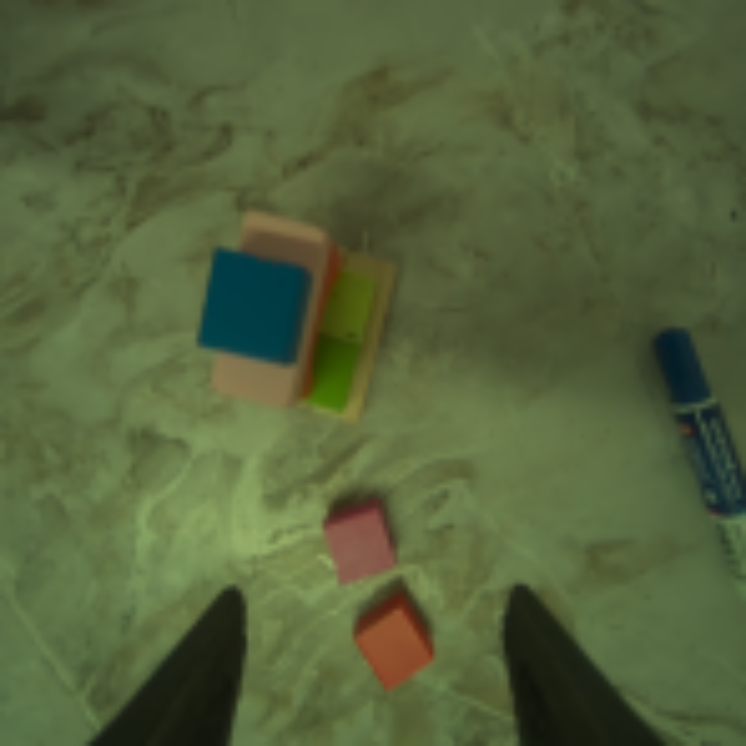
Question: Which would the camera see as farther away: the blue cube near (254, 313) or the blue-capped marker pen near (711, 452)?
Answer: the blue-capped marker pen

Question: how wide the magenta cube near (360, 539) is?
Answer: ~31 millimetres

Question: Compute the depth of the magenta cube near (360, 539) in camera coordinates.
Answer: ~208 millimetres

